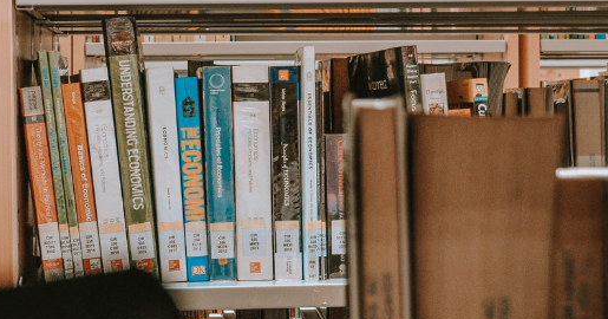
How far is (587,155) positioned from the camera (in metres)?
1.45

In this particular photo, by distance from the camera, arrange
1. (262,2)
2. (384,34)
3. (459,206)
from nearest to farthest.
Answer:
1. (459,206)
2. (262,2)
3. (384,34)

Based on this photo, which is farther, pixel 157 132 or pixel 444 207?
pixel 157 132

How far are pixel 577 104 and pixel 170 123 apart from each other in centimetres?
80

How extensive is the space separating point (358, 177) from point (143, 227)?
82 centimetres

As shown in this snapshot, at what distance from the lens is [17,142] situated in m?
1.15

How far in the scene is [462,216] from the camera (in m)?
0.44

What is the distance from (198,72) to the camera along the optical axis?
46.8 inches

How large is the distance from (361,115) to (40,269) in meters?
0.95

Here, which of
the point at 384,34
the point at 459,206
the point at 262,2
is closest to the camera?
the point at 459,206

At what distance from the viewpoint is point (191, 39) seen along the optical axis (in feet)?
7.71

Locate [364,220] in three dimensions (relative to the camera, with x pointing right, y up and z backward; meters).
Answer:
(0.03, -0.03, -0.43)

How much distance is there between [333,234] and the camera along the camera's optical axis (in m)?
1.25

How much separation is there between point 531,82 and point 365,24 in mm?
671

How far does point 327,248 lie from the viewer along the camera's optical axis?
1.25 meters

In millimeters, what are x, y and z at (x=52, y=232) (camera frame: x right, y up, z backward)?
(-409, -117, -1169)

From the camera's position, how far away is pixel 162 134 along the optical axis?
1.17 meters

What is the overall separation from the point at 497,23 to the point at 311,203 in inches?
25.3

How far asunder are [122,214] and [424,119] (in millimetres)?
833

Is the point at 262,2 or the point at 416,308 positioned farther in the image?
the point at 262,2

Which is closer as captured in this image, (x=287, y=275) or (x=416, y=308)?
(x=416, y=308)

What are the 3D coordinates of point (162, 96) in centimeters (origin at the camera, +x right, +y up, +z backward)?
(-23, 10, -117)

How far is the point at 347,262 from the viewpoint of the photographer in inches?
16.9
